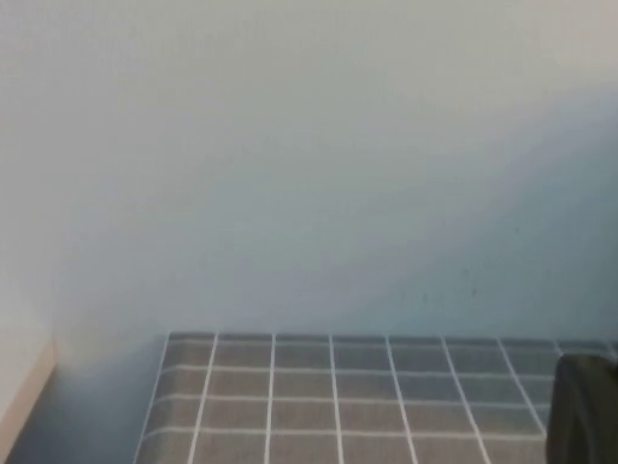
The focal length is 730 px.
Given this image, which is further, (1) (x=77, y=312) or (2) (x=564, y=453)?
(1) (x=77, y=312)

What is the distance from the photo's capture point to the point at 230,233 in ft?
1.915

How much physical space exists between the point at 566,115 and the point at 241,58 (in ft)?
0.827

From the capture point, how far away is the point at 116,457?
0.659 m

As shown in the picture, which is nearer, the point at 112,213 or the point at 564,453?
the point at 564,453

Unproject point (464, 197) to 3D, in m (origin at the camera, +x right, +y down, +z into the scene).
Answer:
(0.124, -0.028, 0.579)

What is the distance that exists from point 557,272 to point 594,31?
196 mm

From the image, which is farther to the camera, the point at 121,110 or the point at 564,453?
the point at 121,110

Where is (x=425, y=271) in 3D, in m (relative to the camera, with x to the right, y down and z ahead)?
(0.097, 0.033, 0.603)

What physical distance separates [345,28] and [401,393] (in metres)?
0.273

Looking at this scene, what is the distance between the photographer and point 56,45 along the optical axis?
52.6 cm

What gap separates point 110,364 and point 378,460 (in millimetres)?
263

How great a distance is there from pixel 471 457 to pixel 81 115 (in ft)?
1.206

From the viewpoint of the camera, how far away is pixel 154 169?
562 millimetres

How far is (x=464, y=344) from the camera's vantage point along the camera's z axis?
61.7cm

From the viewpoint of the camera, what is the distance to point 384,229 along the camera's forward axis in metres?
0.587

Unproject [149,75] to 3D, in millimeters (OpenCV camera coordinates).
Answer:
(-116, -115, 535)

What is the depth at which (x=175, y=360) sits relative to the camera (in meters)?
0.578

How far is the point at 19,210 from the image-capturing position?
571 millimetres

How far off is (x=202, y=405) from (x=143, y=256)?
0.445ft

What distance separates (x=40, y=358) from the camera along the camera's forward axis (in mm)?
584
